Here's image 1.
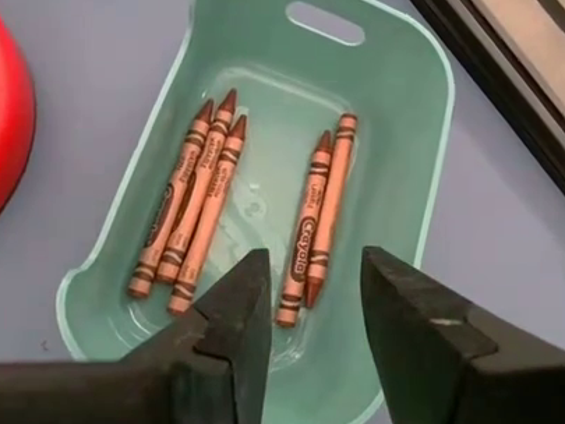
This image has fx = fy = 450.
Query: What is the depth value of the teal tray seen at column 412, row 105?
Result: 7.4 inches.
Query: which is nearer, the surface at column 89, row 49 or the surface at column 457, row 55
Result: The surface at column 89, row 49, by the look of it.
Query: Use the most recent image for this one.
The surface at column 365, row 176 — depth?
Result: About 8.3 inches from the camera.
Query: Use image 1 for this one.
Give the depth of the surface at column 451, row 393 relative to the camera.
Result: Close to 2.5 inches.
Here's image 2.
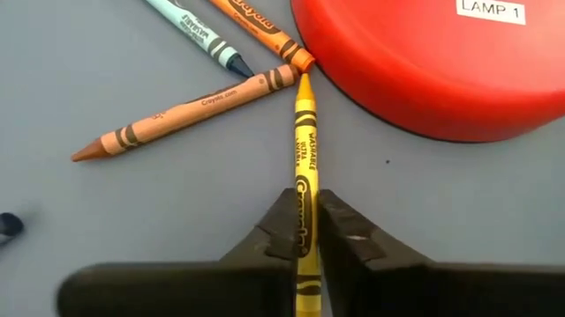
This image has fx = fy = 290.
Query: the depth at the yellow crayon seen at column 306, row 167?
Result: I'd estimate 4.0 inches.
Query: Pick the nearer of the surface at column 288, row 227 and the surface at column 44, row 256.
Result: That would be the surface at column 288, row 227.
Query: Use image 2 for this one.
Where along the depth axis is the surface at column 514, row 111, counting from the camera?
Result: Approximately 3.9 inches.
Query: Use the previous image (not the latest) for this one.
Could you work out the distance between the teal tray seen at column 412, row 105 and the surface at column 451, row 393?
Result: I get 5.8 inches.
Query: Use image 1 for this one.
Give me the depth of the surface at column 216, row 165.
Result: Estimated at 7.7 inches.
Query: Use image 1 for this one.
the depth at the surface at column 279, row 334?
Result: It's roughly 7.6 inches from the lens.
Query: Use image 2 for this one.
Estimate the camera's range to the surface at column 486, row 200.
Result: 4.3 inches.
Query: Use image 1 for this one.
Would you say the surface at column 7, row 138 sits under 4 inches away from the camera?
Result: no
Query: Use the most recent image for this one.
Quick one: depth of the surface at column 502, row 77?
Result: About 3.7 inches.
